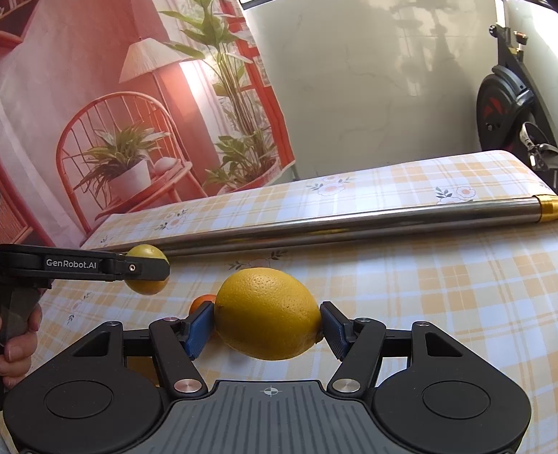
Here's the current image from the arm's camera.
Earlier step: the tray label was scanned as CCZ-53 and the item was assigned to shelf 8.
Question: How far is the printed backdrop seen at (118, 100) from the large yellow lemon seen at (268, 313)?
Answer: Around 32.2in

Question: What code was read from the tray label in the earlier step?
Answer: The tray label was read as CCZ-53.

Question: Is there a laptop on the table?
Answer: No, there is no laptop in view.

Question: the depth at the spot at pixel (419, 185)?
Answer: Around 12.4in

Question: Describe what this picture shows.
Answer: A black gripper holds a yellow fruit above a checked, flower-patterned tablecloth, with a second gripper, a metal pole and a pink backdrop of plants and a chair behind it.

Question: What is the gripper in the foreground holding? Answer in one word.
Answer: Lemon

Question: I need to know which of the large yellow lemon seen at (268, 313) and the printed backdrop seen at (118, 100) is farther from the camera.
Answer: The printed backdrop

